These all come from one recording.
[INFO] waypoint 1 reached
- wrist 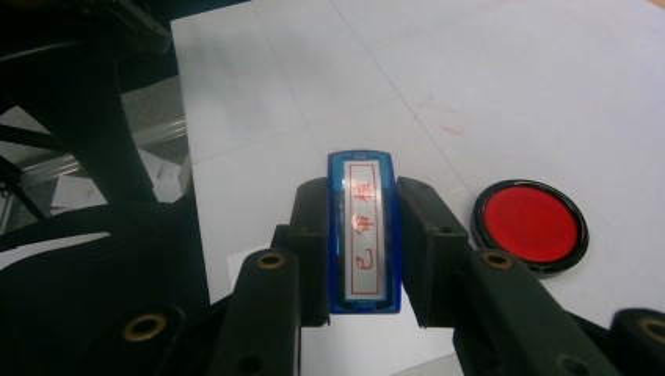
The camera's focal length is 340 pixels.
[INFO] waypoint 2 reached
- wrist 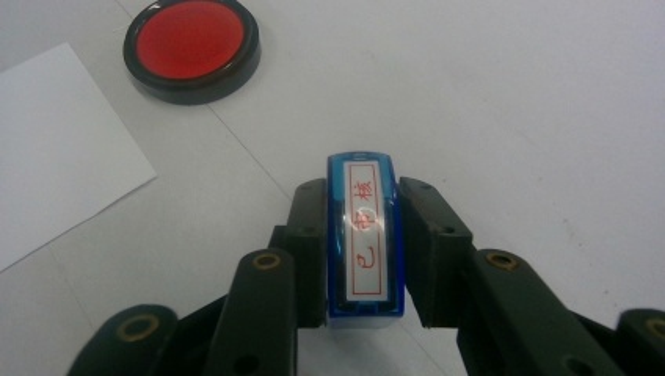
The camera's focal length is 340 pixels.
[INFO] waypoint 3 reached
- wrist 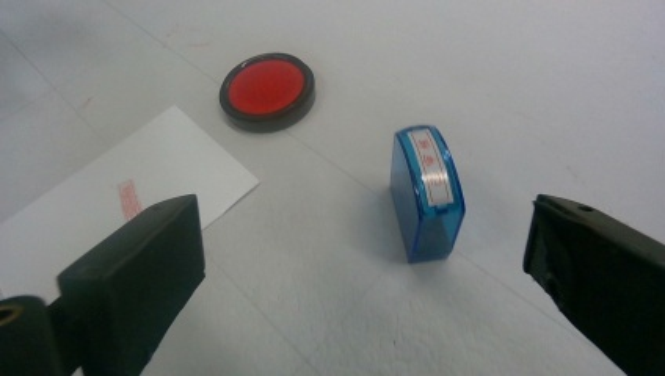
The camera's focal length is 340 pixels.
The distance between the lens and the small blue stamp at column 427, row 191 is five inches.
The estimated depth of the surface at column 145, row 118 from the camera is ten inches.
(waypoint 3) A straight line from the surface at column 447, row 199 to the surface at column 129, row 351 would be five inches long.
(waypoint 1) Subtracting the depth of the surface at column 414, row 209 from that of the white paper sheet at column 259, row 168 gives eight inches.
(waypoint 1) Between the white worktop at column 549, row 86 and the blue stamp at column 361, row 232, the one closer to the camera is the blue stamp.
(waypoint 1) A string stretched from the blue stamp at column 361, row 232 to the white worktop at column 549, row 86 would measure twelve inches.
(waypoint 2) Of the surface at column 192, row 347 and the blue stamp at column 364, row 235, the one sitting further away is the blue stamp at column 364, row 235.
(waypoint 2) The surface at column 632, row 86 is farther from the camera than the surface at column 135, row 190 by one inch.
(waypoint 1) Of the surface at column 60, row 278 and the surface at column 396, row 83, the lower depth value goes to the surface at column 60, row 278.
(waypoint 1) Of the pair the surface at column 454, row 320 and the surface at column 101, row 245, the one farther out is the surface at column 101, row 245.
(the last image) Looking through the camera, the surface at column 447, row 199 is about five inches away.
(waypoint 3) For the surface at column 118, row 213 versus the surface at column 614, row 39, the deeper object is the surface at column 614, row 39.
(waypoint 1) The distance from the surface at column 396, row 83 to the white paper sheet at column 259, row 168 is six inches.
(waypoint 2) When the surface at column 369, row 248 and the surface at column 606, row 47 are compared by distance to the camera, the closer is the surface at column 369, row 248.
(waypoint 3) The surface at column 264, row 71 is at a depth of ten inches.
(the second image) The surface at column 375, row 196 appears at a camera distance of four inches.
